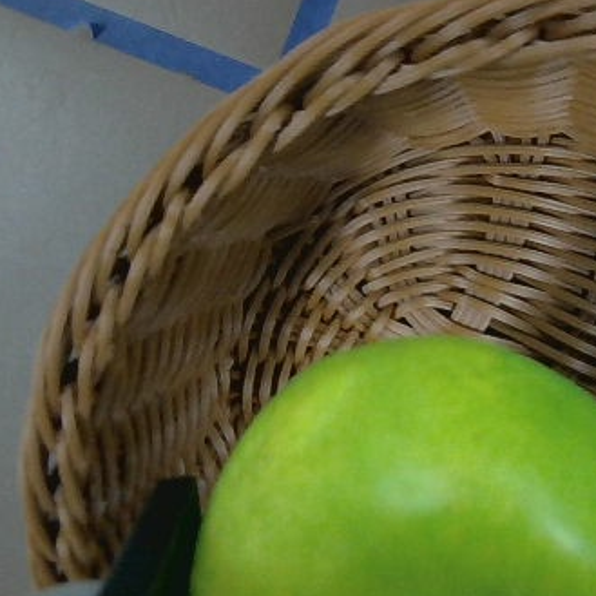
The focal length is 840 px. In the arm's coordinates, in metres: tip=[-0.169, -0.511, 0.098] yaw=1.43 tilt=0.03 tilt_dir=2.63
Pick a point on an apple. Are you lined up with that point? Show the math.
Apple: at (435, 482)
Where the gripper would land: (426, 500)
Gap right in the image: about 0.001 m
Gap up in the image: about 0.010 m
Image right, in the arm's axes = (cos(yaw), sin(yaw)) = (cos(1.43), sin(1.43)) = (0.140, 0.990)
Image up, in the arm's axes = (-sin(yaw), cos(yaw)) = (-0.990, 0.140)
Move = gap right * image right + gap up * image up = 0.001 * (0.140, 0.990) + 0.010 * (-0.990, 0.140) = (-0.010, 0.002) m
Goal = tip + move = (-0.169, -0.511) + (-0.010, 0.002) = (-0.179, -0.509) m
Distance to move = sqrt((-0.010)^2 + 0.002^2) = 0.010 m
Lined up (within 0.02 m)? 0.010 < 0.02, so yes
